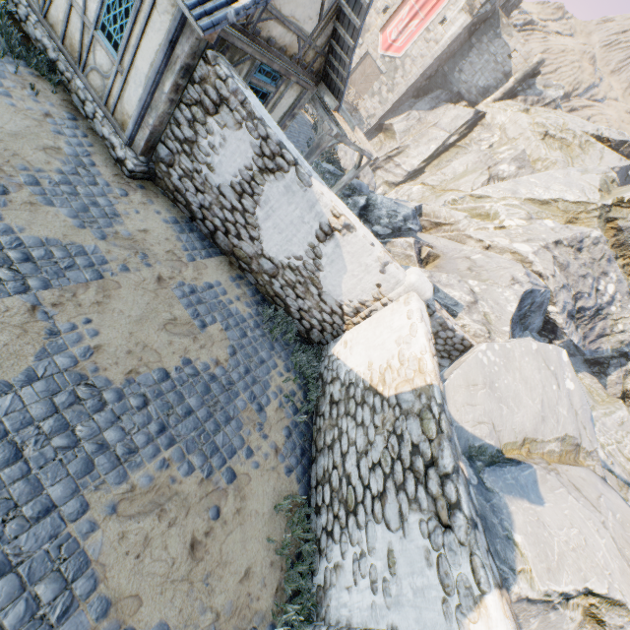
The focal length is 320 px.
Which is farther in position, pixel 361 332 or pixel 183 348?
pixel 361 332

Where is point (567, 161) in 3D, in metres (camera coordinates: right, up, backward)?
(20.49, 12.42, -25.56)

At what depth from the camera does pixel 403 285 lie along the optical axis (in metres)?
6.69

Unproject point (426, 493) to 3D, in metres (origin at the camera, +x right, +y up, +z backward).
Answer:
(1.57, -2.50, -4.41)

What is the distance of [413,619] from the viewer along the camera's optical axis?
3793 millimetres

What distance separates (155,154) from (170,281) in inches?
120

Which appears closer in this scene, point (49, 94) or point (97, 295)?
point (97, 295)

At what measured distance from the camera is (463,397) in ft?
20.7

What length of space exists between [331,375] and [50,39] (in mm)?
9609

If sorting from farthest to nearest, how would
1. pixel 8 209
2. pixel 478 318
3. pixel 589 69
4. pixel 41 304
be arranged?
pixel 589 69
pixel 478 318
pixel 8 209
pixel 41 304

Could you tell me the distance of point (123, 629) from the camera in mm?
3496

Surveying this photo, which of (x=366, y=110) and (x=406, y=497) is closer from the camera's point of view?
(x=406, y=497)

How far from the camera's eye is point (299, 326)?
26.6ft

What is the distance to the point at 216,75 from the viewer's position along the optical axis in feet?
18.9

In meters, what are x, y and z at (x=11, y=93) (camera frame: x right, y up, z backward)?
(-5.74, 4.20, -5.96)

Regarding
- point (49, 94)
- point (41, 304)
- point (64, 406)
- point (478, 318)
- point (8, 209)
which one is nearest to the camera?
point (64, 406)

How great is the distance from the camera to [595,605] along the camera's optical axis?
407 centimetres

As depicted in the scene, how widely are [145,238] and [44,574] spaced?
5.30m

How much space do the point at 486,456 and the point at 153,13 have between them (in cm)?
985

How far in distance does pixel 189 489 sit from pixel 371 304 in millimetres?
4901

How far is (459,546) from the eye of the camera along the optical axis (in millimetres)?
3809

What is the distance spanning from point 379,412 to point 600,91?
283 feet

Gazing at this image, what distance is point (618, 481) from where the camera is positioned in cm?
870
